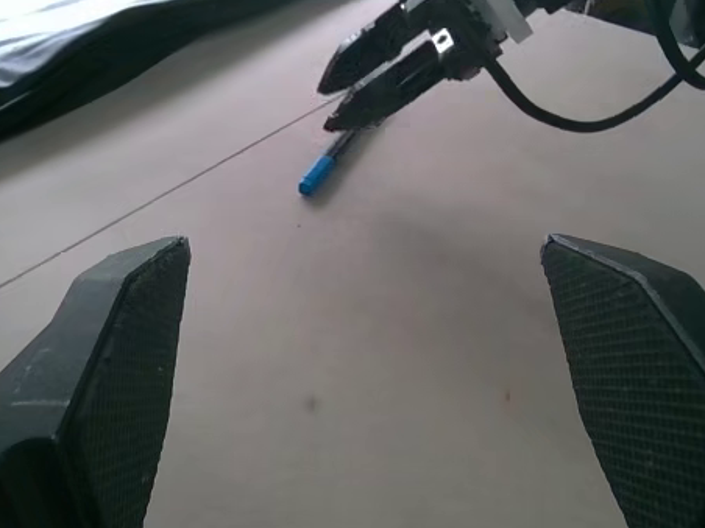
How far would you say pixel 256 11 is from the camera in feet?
1.80

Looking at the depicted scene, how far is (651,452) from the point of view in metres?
0.07

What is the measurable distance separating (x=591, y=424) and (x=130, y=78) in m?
0.45

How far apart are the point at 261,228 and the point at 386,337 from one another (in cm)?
9.9

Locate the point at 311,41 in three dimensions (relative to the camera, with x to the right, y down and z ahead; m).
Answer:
(-0.036, -0.195, 0.528)

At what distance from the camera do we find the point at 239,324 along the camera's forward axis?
283 millimetres

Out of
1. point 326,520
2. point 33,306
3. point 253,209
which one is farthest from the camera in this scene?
point 253,209

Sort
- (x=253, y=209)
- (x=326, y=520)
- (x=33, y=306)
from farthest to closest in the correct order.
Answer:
1. (x=253, y=209)
2. (x=33, y=306)
3. (x=326, y=520)

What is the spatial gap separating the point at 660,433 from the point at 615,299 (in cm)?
1.7

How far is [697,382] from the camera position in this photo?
0.221ft

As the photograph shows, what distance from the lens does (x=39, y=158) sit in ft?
1.23

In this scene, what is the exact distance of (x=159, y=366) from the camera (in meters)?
0.08

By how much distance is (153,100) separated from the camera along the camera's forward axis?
43.8 cm

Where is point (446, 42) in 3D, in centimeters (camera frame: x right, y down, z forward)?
(4.7, -11.2, 30.9)

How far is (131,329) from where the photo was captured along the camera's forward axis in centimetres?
7.2

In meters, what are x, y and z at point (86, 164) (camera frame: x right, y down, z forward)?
(-0.166, -0.063, 0.372)

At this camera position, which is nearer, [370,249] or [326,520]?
[326,520]

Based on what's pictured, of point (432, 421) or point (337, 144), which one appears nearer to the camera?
point (432, 421)

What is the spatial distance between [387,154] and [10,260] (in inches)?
9.05

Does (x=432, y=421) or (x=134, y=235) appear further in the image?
(x=134, y=235)

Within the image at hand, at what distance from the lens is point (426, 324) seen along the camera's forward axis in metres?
0.29

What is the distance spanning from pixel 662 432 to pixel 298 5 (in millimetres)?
592

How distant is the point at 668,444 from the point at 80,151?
0.39 metres
